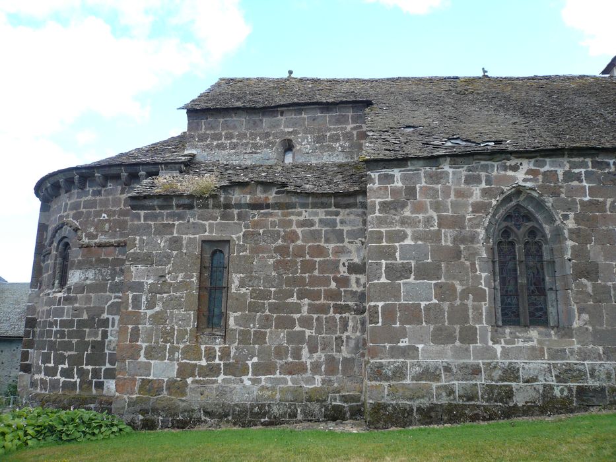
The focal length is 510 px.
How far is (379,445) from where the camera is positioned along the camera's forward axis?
7.90m

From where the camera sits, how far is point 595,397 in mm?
9148

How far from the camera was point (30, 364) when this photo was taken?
13602 mm

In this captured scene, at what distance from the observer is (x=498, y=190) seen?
1007 centimetres

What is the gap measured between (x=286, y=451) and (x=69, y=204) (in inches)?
365

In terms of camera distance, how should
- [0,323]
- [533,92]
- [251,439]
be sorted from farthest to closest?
1. [0,323]
2. [533,92]
3. [251,439]

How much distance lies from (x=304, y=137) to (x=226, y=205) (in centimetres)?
310

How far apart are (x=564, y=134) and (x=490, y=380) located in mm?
5293

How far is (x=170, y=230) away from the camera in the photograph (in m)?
11.4

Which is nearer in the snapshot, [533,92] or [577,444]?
[577,444]

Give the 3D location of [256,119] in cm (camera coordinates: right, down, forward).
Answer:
(-137, -296, 1345)

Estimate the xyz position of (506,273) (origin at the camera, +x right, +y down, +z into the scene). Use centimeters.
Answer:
(393, 85, 1003)

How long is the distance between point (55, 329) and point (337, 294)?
7326 millimetres

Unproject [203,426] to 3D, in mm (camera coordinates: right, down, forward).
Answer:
(-2146, 4028, 10398)

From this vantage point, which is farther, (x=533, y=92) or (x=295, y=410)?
(x=533, y=92)

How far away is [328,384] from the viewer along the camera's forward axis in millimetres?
10461

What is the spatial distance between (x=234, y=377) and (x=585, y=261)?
24.2ft

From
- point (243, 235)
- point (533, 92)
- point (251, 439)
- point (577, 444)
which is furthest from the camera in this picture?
point (533, 92)

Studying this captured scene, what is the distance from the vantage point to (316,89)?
47.1 feet

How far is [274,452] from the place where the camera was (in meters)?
7.90

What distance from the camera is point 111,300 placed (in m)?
12.4

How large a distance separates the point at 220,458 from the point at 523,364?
5.65 m

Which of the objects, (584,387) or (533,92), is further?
(533,92)
